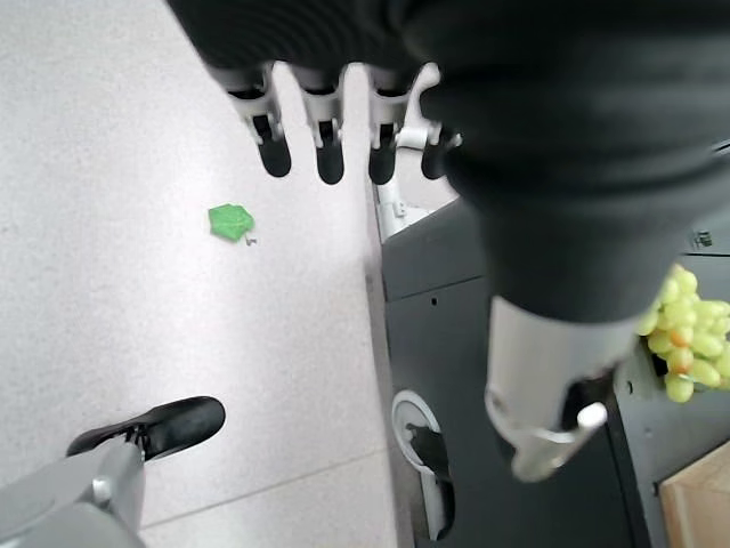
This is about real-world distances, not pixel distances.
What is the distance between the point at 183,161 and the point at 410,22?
2.077ft

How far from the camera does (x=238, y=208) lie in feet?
1.974

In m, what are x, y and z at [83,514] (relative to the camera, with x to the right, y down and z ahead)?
(-0.169, 0.128, 0.207)

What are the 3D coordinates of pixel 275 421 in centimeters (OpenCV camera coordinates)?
(-15.1, 19.8, 55.5)

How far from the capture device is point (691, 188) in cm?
5.4

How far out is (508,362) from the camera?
3.40 inches

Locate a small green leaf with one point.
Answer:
[230,220]

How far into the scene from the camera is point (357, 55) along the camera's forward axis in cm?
8.1

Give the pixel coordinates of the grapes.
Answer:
[679,347]

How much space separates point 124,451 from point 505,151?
0.442 metres

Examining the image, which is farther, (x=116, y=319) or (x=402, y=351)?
(x=402, y=351)

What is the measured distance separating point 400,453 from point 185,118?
0.681 metres

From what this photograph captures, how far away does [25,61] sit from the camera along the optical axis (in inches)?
20.25

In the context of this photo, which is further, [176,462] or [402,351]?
[402,351]

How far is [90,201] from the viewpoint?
518mm

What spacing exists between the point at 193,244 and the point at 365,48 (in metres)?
0.556

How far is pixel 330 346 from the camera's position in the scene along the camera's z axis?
0.615 m

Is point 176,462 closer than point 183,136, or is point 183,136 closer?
point 176,462

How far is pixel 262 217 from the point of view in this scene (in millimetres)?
615
